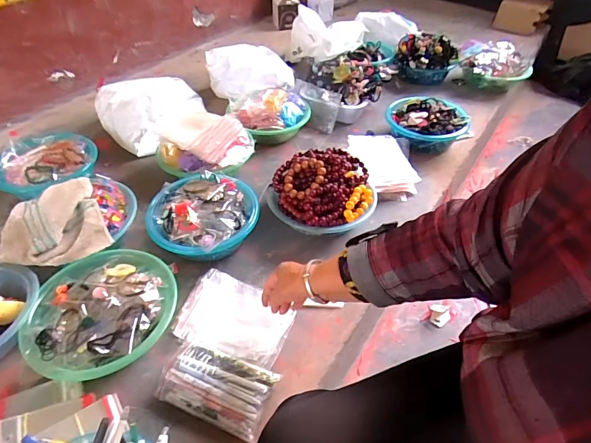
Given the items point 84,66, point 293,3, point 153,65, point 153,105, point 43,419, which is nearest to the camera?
point 43,419

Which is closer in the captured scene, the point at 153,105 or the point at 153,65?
the point at 153,105

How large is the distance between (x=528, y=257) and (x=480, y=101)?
1.242 metres

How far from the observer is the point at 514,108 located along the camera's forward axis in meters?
1.595

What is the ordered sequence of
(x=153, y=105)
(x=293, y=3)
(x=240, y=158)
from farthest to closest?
(x=293, y=3), (x=153, y=105), (x=240, y=158)

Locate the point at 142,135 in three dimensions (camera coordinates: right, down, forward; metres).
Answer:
(-0.404, -0.227, 0.997)

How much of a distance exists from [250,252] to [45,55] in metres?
0.987

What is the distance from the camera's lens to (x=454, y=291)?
448mm

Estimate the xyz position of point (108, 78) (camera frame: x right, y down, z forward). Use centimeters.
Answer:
(-66.9, -51.0, 135.4)

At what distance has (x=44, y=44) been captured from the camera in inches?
46.31

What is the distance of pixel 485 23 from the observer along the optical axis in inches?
72.56

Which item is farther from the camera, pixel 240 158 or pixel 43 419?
pixel 240 158

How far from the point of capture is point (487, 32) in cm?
183.1

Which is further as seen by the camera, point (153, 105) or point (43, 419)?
point (153, 105)

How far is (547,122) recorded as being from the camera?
5.034 ft

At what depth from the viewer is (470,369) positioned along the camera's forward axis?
266mm

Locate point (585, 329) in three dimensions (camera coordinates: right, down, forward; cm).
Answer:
(14.2, 5.3, 18.5)

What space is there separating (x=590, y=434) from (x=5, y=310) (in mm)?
787

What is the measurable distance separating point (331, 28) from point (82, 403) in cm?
139.7

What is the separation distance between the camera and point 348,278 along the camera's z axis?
0.486 metres

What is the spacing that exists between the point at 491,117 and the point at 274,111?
0.689 m

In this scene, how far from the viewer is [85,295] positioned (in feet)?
2.129

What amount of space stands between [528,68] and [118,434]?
1486 mm
